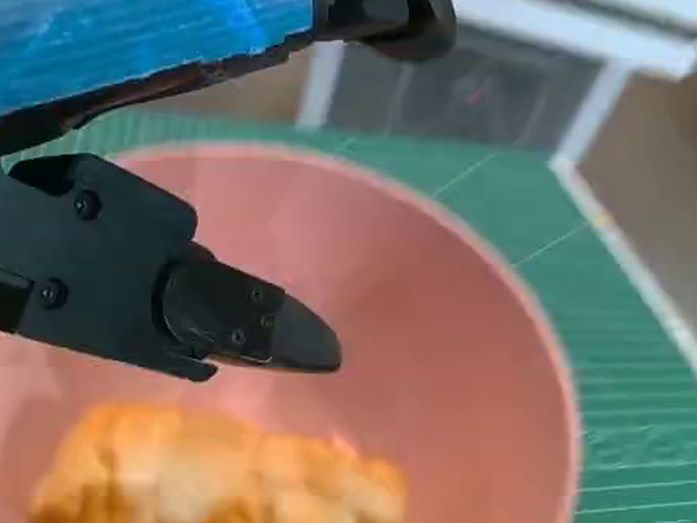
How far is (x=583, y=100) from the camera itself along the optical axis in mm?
1275

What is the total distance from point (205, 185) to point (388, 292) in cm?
9.0

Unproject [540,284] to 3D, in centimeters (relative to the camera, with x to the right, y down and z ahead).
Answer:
(11.9, 1.4, 40.0)

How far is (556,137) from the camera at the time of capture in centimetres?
133.9

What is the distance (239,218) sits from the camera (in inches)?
10.42

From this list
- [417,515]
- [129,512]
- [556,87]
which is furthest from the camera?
[556,87]

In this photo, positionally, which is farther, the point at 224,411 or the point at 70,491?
the point at 224,411

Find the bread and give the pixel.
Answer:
(218,502)

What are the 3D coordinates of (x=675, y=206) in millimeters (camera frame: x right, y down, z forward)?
(1046, -177, 2038)

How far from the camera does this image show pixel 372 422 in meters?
0.273

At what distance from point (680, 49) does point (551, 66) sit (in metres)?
0.280

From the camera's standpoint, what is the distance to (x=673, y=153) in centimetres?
231.2

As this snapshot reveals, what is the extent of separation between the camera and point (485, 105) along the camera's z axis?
1.297 m

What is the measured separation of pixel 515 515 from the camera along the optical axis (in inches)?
7.74

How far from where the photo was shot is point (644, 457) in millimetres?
323

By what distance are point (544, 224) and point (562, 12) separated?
62.0 cm

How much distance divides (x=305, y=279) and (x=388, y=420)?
0.229 ft

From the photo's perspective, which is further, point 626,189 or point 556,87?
point 626,189
